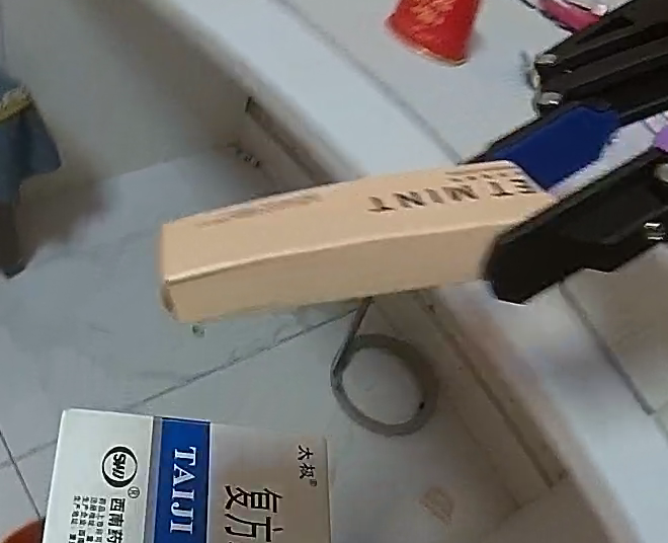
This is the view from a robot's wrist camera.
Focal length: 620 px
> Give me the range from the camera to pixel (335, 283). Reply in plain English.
The camera sees pixel (335, 283) at a depth of 0.13 meters.
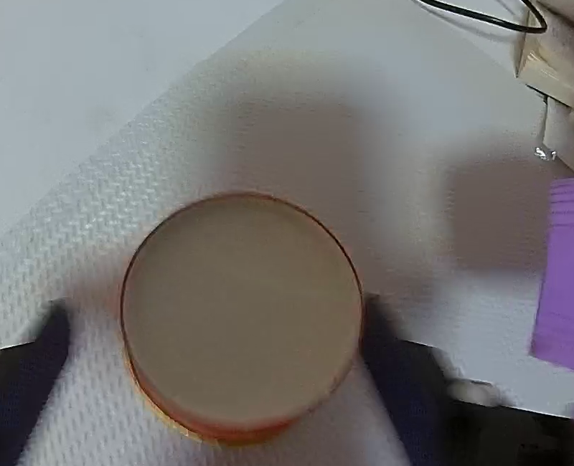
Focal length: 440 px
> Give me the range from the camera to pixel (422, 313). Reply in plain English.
The camera sees pixel (422, 313) at a depth of 0.19 meters.
